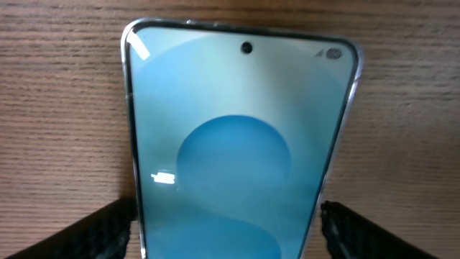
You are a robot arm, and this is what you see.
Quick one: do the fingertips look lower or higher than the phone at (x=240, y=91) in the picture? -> Lower.
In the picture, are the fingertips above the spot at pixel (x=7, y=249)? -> Yes.
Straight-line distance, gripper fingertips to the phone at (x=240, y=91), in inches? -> 2 inches.
